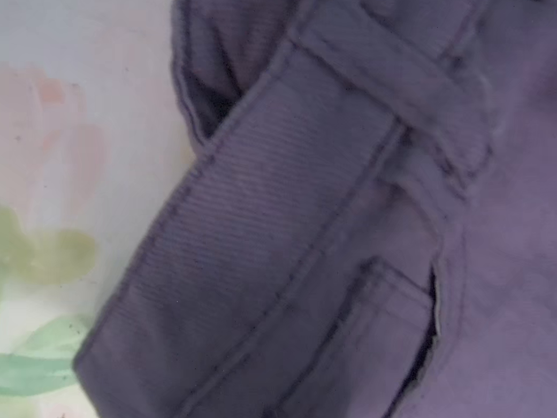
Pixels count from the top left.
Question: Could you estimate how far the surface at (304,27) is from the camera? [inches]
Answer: Approximately 3.4 inches

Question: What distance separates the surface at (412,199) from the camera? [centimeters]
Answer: Approximately 9.6 centimeters

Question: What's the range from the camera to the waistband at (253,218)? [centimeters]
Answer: Approximately 8.6 centimeters

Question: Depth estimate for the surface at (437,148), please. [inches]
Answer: Approximately 3.7 inches

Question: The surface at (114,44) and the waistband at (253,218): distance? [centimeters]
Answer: Approximately 6.2 centimeters

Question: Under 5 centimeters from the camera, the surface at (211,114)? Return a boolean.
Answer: False

